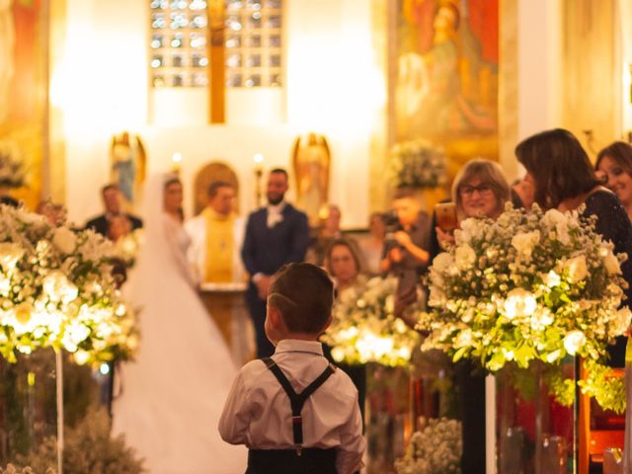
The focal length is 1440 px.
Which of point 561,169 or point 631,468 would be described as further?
point 561,169

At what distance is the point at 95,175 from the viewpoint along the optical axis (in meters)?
22.3

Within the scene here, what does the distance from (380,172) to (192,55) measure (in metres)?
4.54

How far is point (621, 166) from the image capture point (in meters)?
7.03

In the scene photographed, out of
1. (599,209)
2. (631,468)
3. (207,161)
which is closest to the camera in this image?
(631,468)

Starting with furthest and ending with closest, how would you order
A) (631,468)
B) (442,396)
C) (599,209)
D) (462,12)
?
(462,12) > (442,396) > (599,209) > (631,468)

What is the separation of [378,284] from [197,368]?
1731 millimetres

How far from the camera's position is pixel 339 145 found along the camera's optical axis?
73.4 ft

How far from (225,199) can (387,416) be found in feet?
20.1

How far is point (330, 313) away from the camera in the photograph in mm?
4285

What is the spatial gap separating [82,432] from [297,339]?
12.2 feet

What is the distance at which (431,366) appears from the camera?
7789 mm

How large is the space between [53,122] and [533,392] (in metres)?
16.5

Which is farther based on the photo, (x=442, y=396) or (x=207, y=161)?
(x=207, y=161)

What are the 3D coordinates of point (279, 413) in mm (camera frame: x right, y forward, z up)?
(-104, 4172, -510)

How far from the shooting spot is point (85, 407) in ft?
27.7

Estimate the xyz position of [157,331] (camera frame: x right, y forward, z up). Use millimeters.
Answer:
(-1083, 9852, -644)

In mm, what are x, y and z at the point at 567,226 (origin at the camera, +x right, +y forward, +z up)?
(962, 5520, 40)

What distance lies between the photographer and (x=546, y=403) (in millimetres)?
5492

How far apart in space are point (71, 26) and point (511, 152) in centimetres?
879

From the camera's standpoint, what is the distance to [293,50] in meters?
23.2

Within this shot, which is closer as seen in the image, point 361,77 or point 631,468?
point 631,468

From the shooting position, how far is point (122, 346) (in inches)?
350
